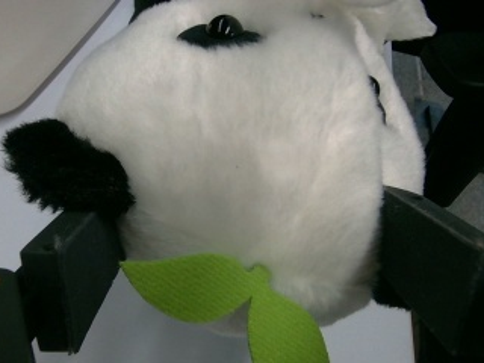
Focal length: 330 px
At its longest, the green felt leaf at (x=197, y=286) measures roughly 1.2 inches.
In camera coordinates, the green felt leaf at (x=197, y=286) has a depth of 3.0 inches.
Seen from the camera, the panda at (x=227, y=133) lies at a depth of 2.9 inches.
